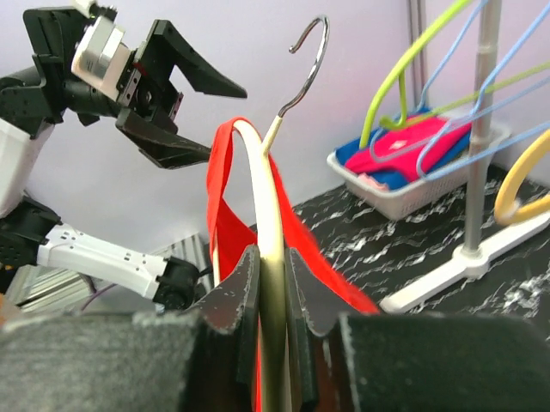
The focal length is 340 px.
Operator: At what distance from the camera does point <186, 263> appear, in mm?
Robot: 621 millimetres
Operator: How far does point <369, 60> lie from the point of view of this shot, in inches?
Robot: 33.6 inches
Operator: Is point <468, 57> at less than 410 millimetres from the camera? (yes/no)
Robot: no
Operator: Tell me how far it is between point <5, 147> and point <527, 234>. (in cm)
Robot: 83.0 centimetres
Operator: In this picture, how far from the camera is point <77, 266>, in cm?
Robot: 54.5 centimetres
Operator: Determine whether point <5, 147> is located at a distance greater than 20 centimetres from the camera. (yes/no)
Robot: yes
